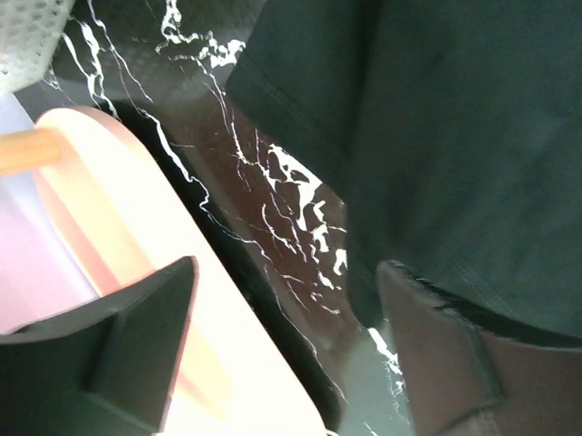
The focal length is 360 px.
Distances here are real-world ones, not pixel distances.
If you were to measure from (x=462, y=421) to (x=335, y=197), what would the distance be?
0.483 ft

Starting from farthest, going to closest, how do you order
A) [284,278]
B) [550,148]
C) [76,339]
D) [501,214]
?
1. [284,278]
2. [501,214]
3. [550,148]
4. [76,339]

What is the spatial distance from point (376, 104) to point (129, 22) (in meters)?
0.181

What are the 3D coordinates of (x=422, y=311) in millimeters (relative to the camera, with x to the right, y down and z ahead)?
(39, 27, 105)

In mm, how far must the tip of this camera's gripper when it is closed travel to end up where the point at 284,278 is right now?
117

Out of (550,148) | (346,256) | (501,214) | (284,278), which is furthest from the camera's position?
(284,278)

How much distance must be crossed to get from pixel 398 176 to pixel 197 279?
0.177m

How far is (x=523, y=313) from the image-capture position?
7.31 inches

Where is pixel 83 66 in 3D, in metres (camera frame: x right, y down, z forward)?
(-0.167, -0.123, 0.279)

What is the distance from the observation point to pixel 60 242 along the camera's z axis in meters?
0.356

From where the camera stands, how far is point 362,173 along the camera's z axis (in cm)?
20.0

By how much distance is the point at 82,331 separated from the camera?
0.233 ft

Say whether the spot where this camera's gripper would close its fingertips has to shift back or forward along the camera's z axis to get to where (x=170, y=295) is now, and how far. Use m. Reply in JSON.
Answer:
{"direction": "back", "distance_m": 0.029}

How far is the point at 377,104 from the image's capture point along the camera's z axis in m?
0.180

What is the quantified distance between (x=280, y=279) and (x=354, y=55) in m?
0.160

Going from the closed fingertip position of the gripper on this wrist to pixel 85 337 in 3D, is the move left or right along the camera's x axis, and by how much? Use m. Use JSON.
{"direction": "left", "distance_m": 0.040}

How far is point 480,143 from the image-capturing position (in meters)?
0.164

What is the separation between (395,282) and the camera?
0.133 meters

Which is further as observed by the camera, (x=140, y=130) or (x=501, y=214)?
(x=140, y=130)

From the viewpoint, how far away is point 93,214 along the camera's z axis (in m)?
0.307

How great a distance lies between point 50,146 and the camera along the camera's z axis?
284 mm

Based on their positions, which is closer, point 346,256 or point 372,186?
point 372,186

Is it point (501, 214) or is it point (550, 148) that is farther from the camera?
point (501, 214)

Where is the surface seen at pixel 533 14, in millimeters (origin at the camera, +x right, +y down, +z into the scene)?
(94, -81, 137)

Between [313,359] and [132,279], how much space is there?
177 millimetres

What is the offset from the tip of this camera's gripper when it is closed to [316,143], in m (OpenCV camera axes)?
(0.016, -0.064, 0.057)

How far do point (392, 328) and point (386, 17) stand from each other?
0.138m
